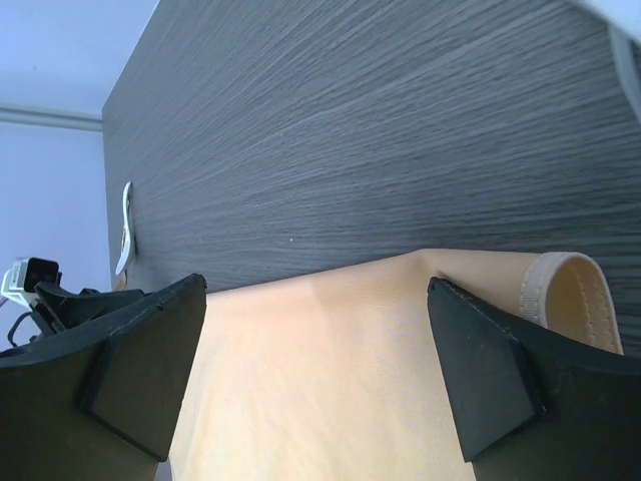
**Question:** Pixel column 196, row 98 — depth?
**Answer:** 35.1 cm

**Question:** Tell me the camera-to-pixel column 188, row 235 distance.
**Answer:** 38.4 cm

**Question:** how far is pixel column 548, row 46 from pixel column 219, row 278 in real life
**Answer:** 27.5 cm

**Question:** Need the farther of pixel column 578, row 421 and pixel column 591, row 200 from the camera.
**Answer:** pixel column 591, row 200

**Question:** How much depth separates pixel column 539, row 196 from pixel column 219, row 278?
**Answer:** 20.5 cm

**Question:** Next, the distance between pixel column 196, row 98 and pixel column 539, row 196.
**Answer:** 31.4 cm

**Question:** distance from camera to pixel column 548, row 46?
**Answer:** 11.7 cm

